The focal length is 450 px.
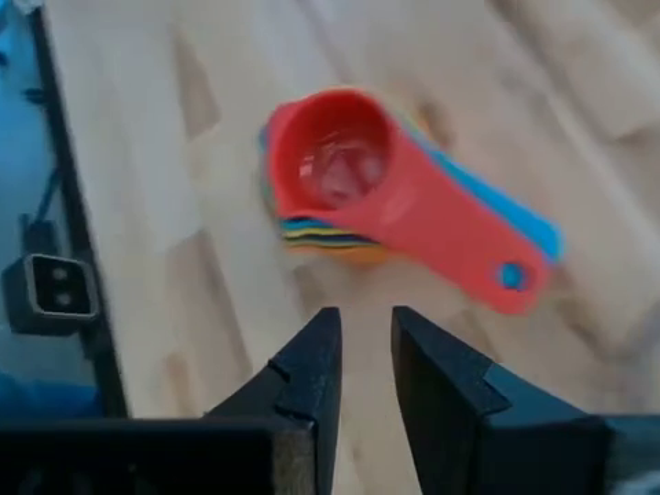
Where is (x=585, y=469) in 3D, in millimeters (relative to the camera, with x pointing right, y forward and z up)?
(23, 40, -20)

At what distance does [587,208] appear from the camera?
0.717ft

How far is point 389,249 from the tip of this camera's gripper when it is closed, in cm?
8.3

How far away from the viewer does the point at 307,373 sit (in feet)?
0.227

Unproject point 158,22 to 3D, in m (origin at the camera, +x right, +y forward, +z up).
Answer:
(-0.141, 0.362, 0.185)

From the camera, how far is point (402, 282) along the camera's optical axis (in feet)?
0.798

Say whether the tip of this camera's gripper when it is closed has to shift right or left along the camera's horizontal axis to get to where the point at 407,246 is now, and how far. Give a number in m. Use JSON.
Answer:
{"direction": "right", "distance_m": 0.022}

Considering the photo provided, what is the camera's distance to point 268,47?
315 millimetres

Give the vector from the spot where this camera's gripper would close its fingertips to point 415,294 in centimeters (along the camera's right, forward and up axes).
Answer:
(3.6, 13.0, -0.6)

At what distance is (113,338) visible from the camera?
0.306 m

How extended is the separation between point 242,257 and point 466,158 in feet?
0.483

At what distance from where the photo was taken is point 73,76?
38.7 cm

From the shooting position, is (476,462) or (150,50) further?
(150,50)

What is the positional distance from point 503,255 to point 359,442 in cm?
12.9

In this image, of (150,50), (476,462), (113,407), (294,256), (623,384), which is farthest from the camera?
(150,50)

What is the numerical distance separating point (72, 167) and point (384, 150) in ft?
0.954

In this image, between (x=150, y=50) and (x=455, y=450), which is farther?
(x=150, y=50)

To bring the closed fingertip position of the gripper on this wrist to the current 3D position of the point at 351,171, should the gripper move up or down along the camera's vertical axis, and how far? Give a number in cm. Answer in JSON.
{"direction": "up", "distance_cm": 5.4}

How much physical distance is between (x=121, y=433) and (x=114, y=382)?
0.994 feet

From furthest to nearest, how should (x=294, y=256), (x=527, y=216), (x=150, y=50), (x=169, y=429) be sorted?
(x=150, y=50)
(x=294, y=256)
(x=527, y=216)
(x=169, y=429)

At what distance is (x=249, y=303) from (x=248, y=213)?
0.058 meters

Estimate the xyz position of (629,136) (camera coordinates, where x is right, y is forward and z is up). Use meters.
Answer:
(0.148, 0.219, 0.055)

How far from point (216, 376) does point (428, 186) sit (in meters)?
0.177

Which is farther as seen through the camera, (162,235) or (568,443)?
(162,235)

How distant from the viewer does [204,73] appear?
0.331 m

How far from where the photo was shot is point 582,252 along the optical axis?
0.215 m

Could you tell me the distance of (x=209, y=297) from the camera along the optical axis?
28.5cm
